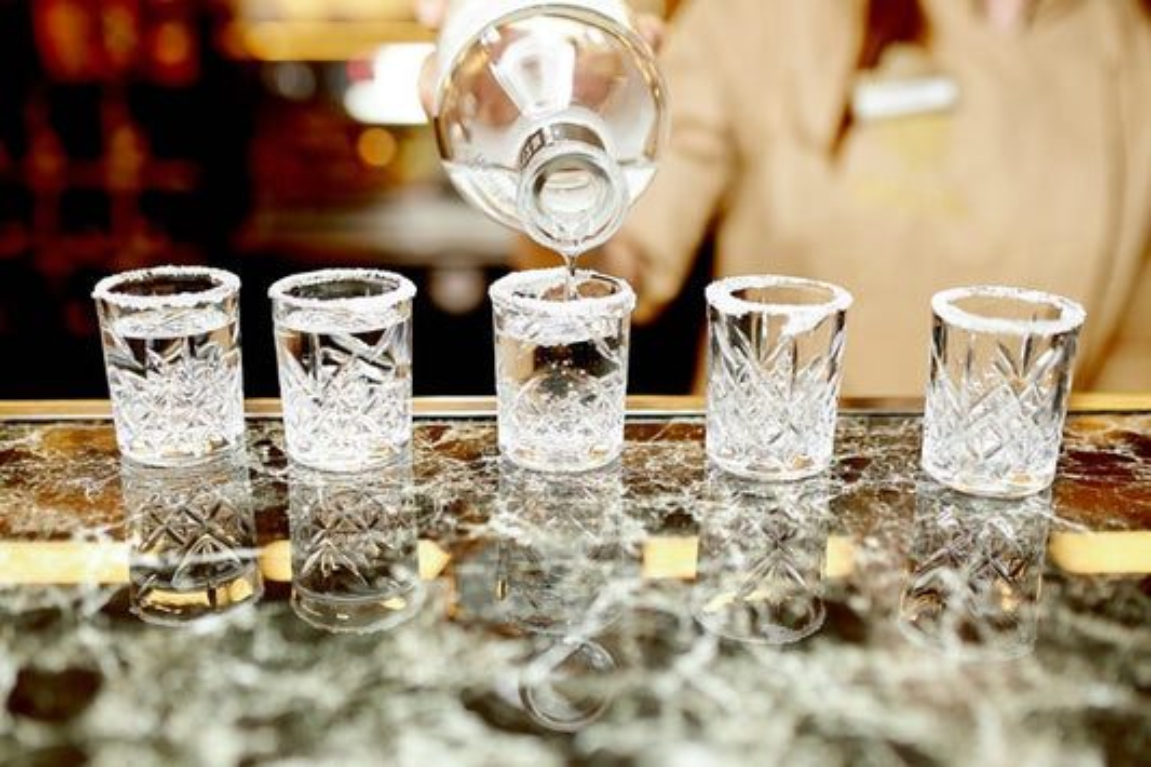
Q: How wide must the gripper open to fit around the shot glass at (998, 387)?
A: 4.2 cm.
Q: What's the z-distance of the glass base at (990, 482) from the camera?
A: 58.8 cm.
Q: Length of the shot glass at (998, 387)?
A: 6.4 cm.
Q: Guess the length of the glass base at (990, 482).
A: 3.8 cm.
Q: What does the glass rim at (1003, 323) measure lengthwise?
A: 4.7 cm.
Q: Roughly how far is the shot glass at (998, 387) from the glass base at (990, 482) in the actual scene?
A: 3.2 cm.
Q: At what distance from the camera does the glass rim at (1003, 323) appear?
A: 57.3 cm.
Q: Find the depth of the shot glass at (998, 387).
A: 57.7 cm.
